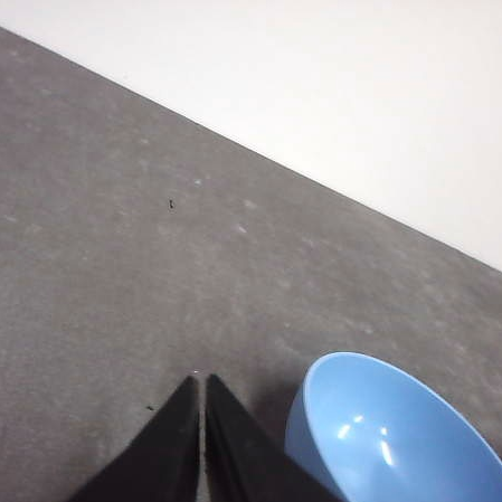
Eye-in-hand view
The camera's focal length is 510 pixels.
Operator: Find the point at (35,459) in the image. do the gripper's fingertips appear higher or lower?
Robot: In the image, the gripper's fingertips appear higher than the point at (35,459).
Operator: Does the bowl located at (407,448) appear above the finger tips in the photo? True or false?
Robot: False.
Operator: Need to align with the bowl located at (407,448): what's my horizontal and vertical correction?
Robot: To face the bowl located at (407,448) head-on, the hand should translate 0.122 m to the right and 0.139 m down.
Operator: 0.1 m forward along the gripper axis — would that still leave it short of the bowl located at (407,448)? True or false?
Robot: true
